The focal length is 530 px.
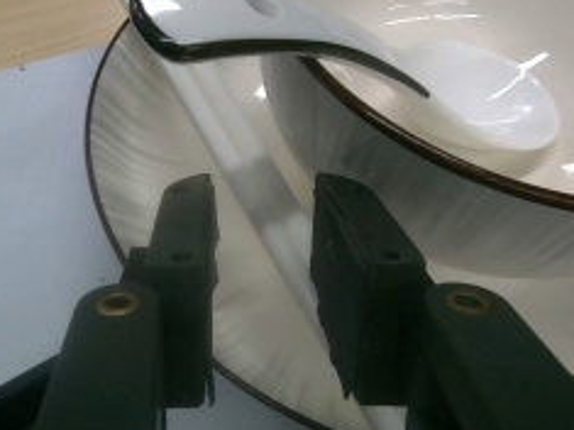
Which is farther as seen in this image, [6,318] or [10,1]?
[10,1]

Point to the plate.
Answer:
(145, 213)

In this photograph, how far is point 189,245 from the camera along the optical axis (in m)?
0.077

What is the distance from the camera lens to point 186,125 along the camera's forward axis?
16.6 centimetres

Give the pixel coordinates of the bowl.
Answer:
(479, 172)

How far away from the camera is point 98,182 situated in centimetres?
12.7

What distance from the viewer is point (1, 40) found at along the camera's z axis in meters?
0.220

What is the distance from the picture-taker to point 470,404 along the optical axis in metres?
0.057

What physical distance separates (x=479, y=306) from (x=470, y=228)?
0.098ft

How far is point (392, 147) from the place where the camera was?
0.090m

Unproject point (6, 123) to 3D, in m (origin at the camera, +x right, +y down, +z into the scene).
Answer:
(-0.096, -0.031, 0.168)

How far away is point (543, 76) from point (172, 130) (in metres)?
0.110

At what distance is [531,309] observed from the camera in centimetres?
15.1

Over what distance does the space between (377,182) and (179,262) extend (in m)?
0.039

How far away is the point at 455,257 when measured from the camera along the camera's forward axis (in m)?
0.104

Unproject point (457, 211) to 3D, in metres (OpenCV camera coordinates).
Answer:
(0.028, -0.001, 0.095)

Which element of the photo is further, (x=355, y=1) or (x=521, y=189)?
(x=355, y=1)

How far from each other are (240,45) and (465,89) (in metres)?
0.100

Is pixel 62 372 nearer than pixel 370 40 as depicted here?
Yes

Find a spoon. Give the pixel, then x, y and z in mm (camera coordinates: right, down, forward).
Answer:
[330,45], at (7, -29, 91)
